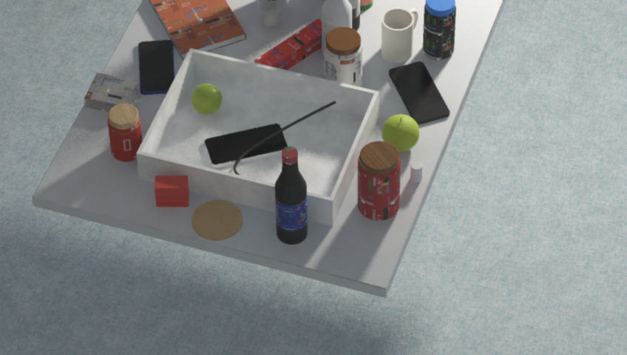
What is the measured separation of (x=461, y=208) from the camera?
5.333 metres

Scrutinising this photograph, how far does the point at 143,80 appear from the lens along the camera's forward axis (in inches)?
174.44

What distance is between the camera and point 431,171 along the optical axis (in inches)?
168.13

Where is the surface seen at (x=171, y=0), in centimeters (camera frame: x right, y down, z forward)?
(-30.0, -37.3, 457.2)

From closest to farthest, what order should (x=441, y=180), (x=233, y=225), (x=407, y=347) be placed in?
(x=233, y=225) → (x=407, y=347) → (x=441, y=180)

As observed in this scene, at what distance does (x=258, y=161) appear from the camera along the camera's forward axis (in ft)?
14.073

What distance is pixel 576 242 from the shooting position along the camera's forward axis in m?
5.257

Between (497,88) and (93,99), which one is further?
(497,88)

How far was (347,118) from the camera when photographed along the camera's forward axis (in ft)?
14.313

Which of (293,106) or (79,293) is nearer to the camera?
(293,106)

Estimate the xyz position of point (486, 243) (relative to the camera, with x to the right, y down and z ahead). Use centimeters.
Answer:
(41.8, 16.0, 525.8)

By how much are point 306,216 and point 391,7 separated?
65.3 centimetres

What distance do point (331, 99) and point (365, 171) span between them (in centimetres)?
31.1

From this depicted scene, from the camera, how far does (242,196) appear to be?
420.3cm

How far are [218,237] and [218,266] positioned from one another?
106.4 cm

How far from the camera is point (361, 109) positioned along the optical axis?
4356mm

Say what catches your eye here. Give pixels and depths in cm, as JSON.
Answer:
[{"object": "box", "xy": [171, 191], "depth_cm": 418.1}, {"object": "coaster", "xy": [217, 220], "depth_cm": 419.0}]

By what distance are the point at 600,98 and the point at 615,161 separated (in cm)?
21.7
